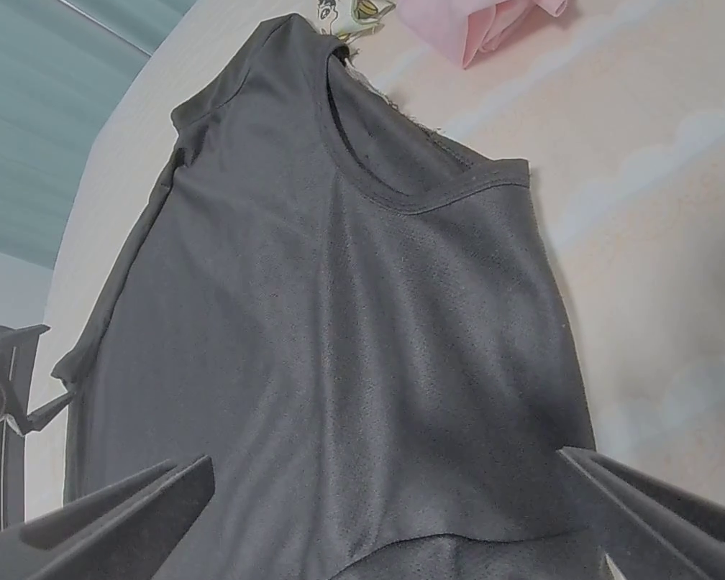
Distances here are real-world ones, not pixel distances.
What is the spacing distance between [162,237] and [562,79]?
0.367m

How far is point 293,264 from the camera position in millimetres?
213

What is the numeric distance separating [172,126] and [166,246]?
0.261 m

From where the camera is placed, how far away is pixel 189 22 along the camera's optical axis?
792 millimetres

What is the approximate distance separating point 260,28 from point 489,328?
41.2 cm

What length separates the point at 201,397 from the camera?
23.5cm

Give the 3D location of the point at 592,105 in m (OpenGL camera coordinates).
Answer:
(0.100, 0.080, -0.134)

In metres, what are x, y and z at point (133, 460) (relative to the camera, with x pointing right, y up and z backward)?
(-0.198, -0.148, -0.278)

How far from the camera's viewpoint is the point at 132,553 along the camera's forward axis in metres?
0.058

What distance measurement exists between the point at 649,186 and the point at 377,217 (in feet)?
0.400

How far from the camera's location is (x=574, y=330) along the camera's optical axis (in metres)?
0.120

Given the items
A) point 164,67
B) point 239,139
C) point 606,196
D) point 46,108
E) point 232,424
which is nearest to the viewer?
point 606,196

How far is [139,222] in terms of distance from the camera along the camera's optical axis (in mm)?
408

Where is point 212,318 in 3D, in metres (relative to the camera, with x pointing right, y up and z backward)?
(-0.105, -0.020, -0.251)

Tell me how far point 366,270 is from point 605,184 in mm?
111

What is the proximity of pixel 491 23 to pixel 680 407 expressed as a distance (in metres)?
0.187

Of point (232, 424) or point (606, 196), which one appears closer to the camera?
point (606, 196)

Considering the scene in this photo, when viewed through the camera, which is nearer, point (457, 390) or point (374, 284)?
point (457, 390)

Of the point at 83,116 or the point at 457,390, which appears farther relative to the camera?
the point at 83,116

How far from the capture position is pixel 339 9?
245mm

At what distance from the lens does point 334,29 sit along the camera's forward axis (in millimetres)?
254

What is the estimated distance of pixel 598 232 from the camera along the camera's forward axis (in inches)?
4.83

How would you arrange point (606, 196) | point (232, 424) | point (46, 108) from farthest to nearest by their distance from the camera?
point (46, 108) → point (232, 424) → point (606, 196)
